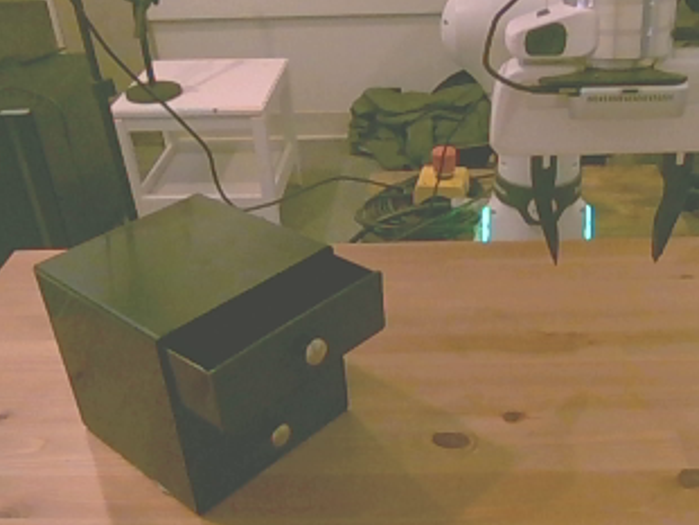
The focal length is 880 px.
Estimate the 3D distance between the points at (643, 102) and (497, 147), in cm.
11.8
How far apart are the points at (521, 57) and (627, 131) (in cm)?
10.6
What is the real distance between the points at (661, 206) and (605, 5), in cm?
17.7
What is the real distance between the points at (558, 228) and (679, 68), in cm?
15.8
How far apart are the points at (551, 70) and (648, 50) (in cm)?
7.2
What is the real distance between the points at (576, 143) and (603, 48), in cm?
8.2
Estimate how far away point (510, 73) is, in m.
0.68
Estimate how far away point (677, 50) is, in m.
0.68
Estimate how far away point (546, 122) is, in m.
0.70
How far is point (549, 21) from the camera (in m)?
0.67
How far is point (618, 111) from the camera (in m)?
0.69
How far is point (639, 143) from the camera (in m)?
0.70
